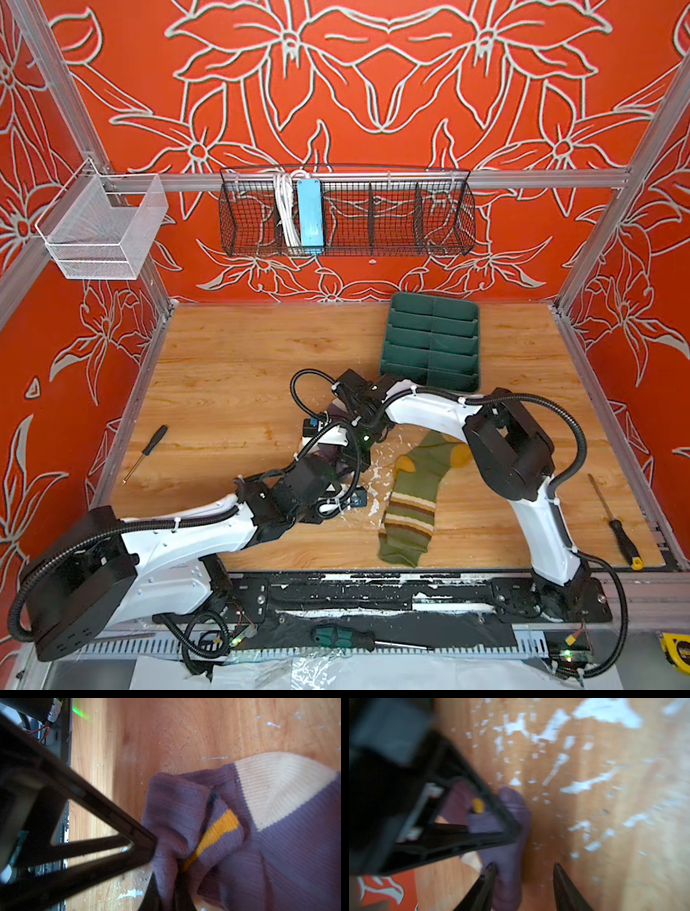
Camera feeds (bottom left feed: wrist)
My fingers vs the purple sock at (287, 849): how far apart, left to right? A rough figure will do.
That's 7 cm right.
